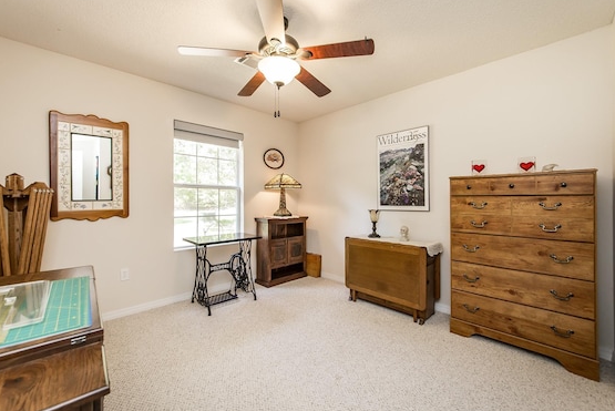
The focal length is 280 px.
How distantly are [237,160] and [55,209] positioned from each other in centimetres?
202

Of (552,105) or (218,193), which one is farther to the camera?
(218,193)

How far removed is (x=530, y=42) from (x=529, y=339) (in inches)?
92.7

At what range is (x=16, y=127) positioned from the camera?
92.2 inches

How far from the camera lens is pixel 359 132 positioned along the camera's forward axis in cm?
380

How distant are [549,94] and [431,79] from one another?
1046mm

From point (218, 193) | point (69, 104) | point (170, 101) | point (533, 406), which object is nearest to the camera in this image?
point (533, 406)

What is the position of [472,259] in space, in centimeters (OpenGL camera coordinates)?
(139, -45, -240)

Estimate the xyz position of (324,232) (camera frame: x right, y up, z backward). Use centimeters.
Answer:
(25, -40, -430)

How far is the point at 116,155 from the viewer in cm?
284

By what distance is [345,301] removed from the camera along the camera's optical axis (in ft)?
10.8

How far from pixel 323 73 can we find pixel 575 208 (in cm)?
235

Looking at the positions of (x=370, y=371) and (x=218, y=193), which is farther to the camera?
(x=218, y=193)

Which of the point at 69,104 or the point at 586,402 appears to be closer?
the point at 586,402

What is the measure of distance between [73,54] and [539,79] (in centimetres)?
411

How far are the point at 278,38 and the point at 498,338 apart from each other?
275cm

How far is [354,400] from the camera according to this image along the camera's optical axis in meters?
1.74

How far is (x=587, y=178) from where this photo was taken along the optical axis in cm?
189

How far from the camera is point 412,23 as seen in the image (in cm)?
207

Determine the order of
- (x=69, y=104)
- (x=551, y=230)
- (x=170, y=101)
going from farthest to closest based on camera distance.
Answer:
(x=170, y=101) → (x=69, y=104) → (x=551, y=230)

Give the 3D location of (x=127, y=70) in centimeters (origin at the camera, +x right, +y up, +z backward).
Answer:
(-182, 137, -282)

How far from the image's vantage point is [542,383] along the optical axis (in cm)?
187

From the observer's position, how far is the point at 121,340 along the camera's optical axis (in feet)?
7.86
